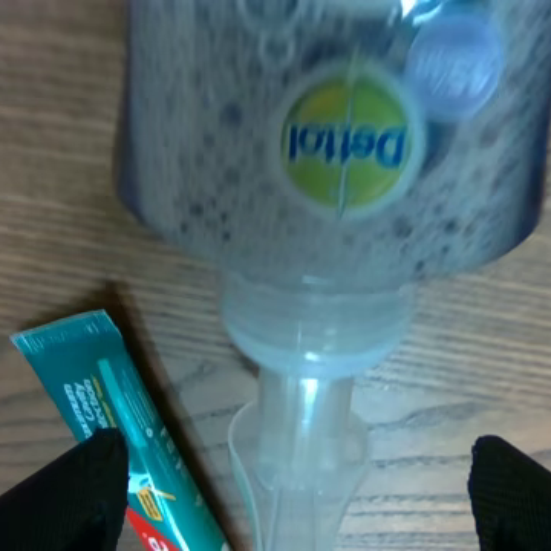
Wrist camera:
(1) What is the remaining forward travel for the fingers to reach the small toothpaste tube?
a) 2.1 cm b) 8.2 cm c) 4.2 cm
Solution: c
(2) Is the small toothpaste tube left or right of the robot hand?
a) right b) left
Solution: b
